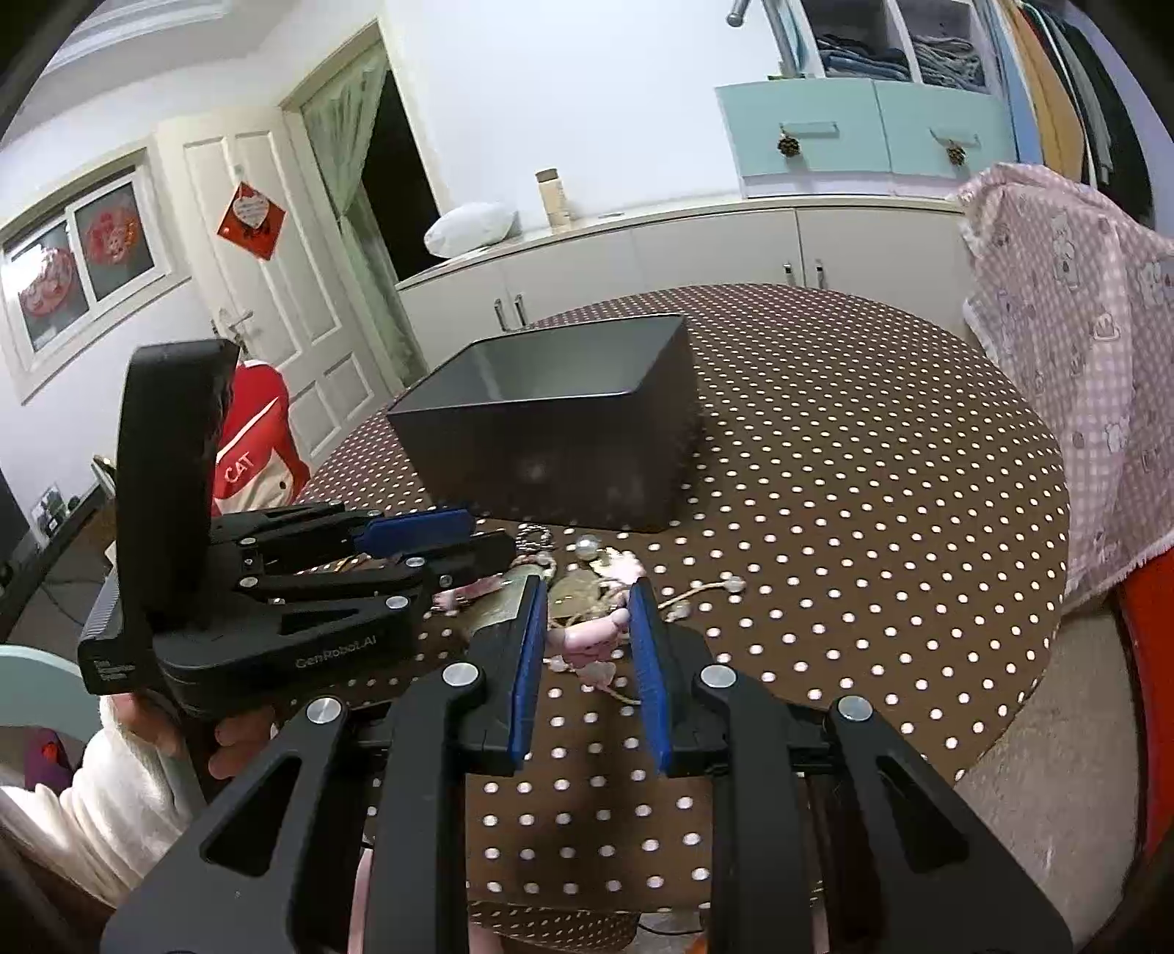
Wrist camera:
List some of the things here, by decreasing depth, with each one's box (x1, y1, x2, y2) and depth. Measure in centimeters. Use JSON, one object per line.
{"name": "white plastic bag", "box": [424, 203, 514, 258], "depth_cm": 129.7}
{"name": "white door", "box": [400, 262, 519, 370], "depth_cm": 123.2}
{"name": "beige bottle", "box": [536, 168, 572, 230], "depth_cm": 120.5}
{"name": "white door", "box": [500, 230, 646, 325], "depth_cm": 106.7}
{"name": "white door", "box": [632, 209, 803, 290], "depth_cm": 82.4}
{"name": "white door", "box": [798, 208, 973, 337], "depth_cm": 69.0}
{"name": "black plastic box", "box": [388, 315, 699, 531], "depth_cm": 17.2}

